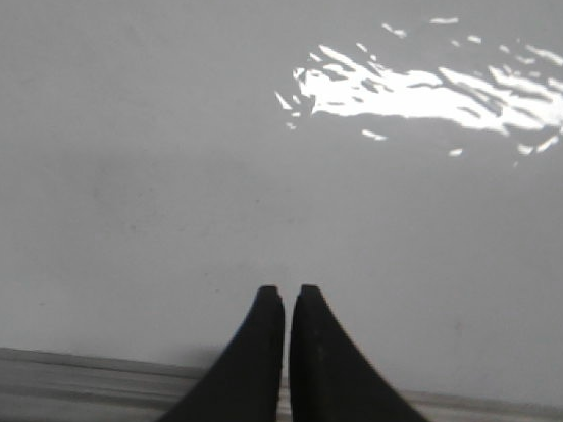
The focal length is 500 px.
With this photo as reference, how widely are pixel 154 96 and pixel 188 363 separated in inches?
3.60

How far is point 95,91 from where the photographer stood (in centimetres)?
17.7

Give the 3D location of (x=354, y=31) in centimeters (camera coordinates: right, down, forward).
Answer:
(2.7, -6.6, 18.0)

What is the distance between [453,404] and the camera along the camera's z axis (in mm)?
159

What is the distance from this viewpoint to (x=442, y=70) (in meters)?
0.179

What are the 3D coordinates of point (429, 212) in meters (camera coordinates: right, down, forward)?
(0.051, 0.000, 0.174)

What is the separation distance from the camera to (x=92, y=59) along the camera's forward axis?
0.584 feet

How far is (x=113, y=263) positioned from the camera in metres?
0.172

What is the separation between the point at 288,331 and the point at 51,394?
72 mm

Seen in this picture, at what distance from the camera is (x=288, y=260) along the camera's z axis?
172 mm

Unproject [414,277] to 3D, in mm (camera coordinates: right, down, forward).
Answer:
(45, 22, 171)

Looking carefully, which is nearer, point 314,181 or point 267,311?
point 267,311

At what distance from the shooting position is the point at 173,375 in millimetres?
162

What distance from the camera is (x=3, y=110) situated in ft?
0.580

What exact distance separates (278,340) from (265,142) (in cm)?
9.8

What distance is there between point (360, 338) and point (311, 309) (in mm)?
72

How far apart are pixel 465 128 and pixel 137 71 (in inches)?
4.67

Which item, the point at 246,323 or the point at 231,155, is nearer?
the point at 246,323

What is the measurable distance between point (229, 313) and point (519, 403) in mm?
97

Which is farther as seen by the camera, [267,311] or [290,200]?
[290,200]

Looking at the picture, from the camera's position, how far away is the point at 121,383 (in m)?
0.161
